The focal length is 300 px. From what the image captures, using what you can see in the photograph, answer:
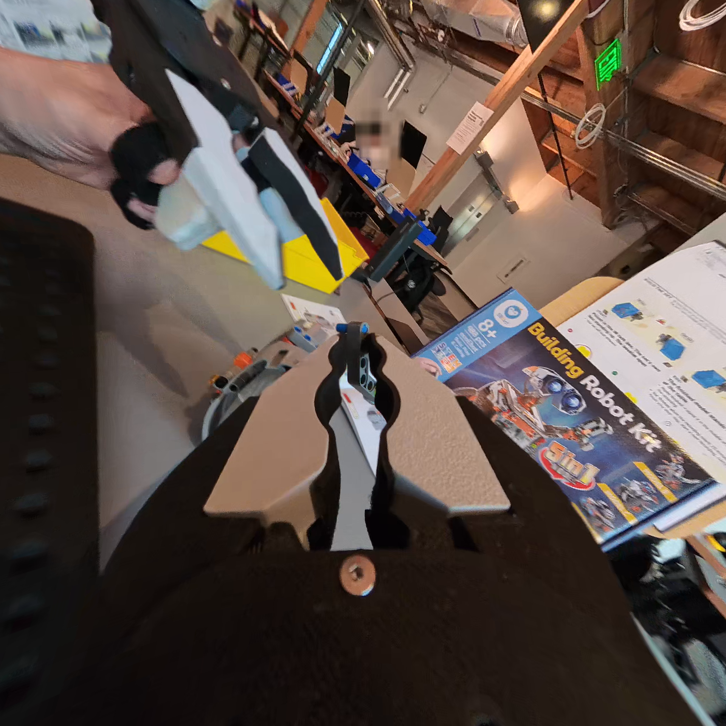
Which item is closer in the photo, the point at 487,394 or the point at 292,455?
the point at 292,455

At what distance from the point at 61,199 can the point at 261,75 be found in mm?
5991

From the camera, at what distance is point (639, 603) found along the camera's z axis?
148.5cm

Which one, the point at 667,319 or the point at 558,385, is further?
the point at 667,319

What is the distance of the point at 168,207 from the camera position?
0.156 metres

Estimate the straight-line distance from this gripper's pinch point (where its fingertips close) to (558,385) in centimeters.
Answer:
36.3

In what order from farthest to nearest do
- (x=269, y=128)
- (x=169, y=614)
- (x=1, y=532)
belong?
(x=269, y=128)
(x=1, y=532)
(x=169, y=614)

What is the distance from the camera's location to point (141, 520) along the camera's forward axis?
0.062 meters

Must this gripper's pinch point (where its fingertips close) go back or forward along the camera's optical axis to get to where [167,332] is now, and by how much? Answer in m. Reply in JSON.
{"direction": "forward", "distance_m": 0.130}

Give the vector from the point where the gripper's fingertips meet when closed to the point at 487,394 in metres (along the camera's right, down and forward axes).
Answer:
(0.177, 0.057, 0.275)

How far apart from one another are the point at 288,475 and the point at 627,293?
59.7 centimetres

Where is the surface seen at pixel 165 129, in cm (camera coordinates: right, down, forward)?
(-8.5, -10.0, 13.0)

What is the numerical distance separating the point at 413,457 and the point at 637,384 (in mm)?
525

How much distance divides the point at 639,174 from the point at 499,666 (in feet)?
23.026

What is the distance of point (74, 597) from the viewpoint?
13.4 cm

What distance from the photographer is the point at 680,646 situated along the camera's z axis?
1433 mm

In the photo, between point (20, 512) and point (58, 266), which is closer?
point (20, 512)

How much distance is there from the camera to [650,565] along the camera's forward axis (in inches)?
60.08

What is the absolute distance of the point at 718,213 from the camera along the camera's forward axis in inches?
156.11

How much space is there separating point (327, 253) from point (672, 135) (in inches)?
234.41

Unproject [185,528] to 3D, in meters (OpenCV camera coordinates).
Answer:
(-0.035, 0.033, 0.061)

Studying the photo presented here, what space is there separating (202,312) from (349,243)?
1.089 ft

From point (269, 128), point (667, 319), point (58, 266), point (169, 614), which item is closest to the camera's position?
point (169, 614)

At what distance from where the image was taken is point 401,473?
0.071m

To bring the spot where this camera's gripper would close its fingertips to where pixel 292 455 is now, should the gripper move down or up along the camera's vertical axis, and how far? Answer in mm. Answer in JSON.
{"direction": "down", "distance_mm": 36}

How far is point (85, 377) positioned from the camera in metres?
0.197

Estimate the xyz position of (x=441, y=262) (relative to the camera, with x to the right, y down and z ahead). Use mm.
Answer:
(692, -882, 2685)
